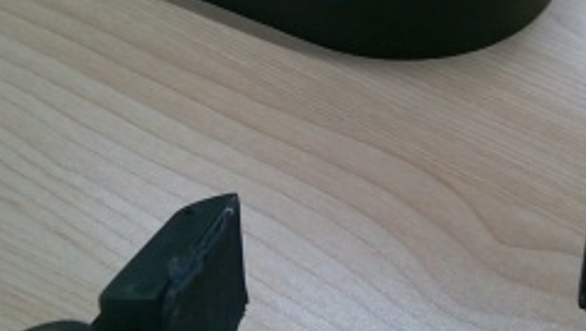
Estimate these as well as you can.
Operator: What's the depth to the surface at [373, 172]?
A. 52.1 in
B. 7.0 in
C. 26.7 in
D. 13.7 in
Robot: B.
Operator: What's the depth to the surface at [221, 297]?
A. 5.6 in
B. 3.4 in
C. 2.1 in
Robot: B.
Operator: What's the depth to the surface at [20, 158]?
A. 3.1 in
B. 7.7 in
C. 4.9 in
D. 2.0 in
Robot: B.
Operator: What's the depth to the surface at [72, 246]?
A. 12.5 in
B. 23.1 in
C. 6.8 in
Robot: C.
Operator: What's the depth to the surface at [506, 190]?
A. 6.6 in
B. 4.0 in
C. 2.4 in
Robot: A.
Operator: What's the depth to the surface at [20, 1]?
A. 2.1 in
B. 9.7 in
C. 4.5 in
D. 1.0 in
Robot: B.
